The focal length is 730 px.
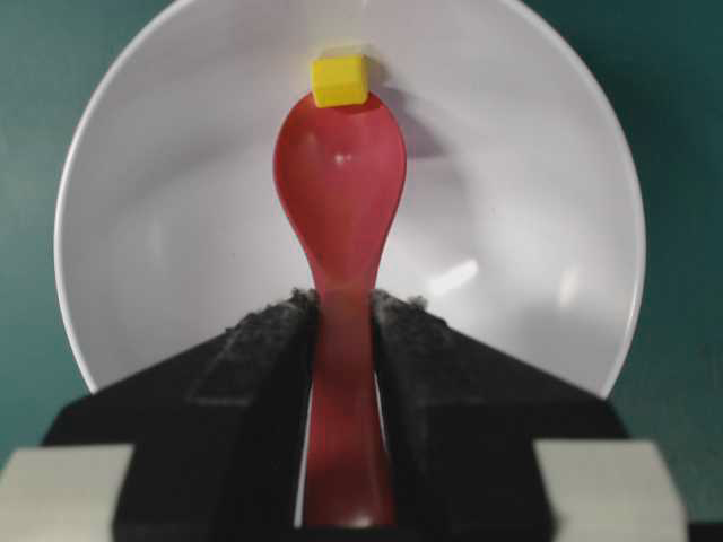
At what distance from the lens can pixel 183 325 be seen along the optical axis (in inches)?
8.90

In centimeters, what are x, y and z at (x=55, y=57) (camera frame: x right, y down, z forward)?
(-11.0, -8.2, 26.7)

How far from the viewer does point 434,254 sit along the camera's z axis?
232mm

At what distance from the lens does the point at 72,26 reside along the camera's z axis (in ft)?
0.871

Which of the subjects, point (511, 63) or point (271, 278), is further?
point (271, 278)

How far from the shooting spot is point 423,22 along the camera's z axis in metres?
0.203

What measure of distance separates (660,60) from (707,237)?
0.060 metres

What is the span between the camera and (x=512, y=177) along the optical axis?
217mm

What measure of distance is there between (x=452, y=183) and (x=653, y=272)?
7.4cm

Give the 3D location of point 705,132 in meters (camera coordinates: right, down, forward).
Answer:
(0.113, -0.048, 0.238)

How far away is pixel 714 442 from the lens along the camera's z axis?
0.786 feet

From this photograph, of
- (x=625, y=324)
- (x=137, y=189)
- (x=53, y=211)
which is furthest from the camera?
(x=53, y=211)

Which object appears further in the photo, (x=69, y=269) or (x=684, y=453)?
(x=684, y=453)

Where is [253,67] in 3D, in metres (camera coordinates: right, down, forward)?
(-0.031, -0.064, 0.219)

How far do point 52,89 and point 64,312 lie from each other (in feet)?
0.355

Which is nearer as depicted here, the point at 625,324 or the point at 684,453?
the point at 625,324

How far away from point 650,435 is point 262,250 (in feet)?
0.468

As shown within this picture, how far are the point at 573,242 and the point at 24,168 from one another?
198mm

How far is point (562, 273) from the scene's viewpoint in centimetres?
20.1

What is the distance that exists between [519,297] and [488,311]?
0.011 m

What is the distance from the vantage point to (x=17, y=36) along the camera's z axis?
269 mm

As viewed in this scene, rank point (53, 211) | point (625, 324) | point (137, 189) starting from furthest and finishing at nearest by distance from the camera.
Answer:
point (53, 211), point (137, 189), point (625, 324)

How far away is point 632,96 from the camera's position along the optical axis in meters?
0.241
